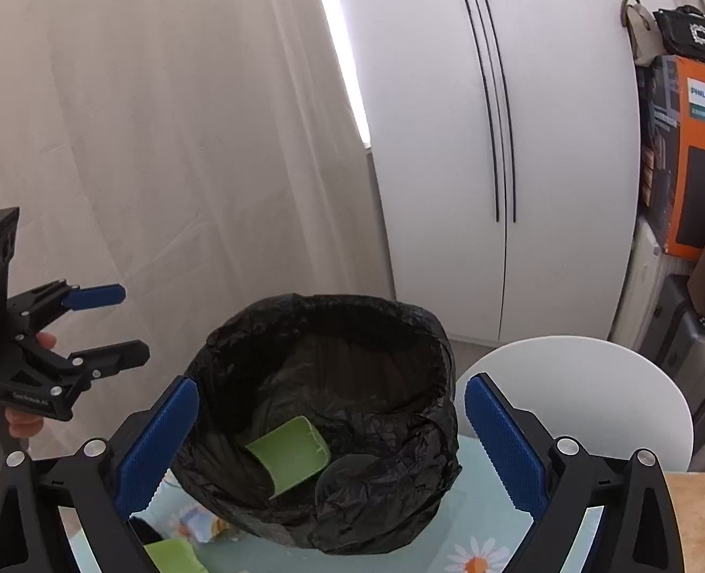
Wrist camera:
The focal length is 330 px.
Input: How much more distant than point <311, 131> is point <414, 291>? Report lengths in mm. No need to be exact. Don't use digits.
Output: Five hundred eighty-one millimetres.
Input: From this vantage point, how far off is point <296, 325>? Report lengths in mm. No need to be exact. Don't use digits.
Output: Three hundred sixty-two millimetres.
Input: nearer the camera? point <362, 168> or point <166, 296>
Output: Point <166, 296>.
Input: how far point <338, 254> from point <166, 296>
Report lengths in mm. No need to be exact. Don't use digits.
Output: Six hundred twelve millimetres.
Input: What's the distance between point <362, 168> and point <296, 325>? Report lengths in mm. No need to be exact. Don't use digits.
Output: Nine hundred sixty-one millimetres.
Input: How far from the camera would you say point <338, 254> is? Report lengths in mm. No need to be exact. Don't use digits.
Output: One thousand ninety-seven millimetres.
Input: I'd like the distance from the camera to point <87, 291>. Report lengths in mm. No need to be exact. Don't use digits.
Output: Two hundred thirteen millimetres.
